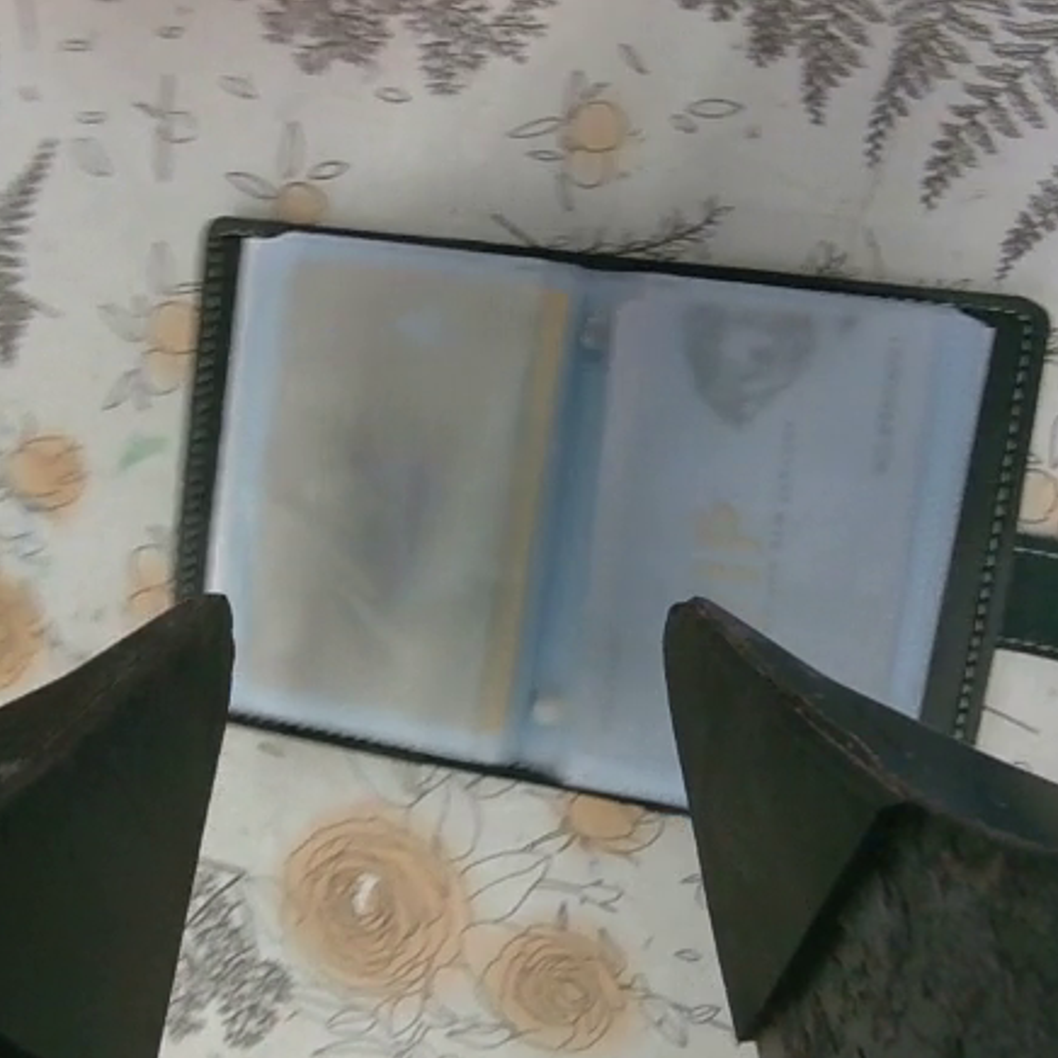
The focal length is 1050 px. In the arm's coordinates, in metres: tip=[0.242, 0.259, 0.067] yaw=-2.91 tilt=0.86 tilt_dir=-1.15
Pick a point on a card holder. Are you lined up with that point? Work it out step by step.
Card holder: pixel (481, 452)
Going straight down, the gripper lands at: (509, 580)
Gap right in the picture ≈ -0.004 m
Gap up in the picture ≈ 0.025 m
Picture right, in the arm's axes = (cos(yaw), sin(yaw)) = (cos(-2.91), sin(-2.91)) = (-0.973, -0.230)
Picture up, in the arm's axes = (-sin(yaw), cos(yaw)) = (0.230, -0.973)
Move = gap right · picture right + gap up · picture up = -0.004 · (-0.973, -0.230) + 0.025 · (0.230, -0.973) = (0.010, -0.023) m
Goal = tip + move = (0.242, 0.259) + (0.010, -0.023) = (0.252, 0.236) m
Length of the move = √(0.010² + (-0.023)²) = 0.025 m
Lined up (within 0.02 m)? 0.025 ≥ 0.02, so no
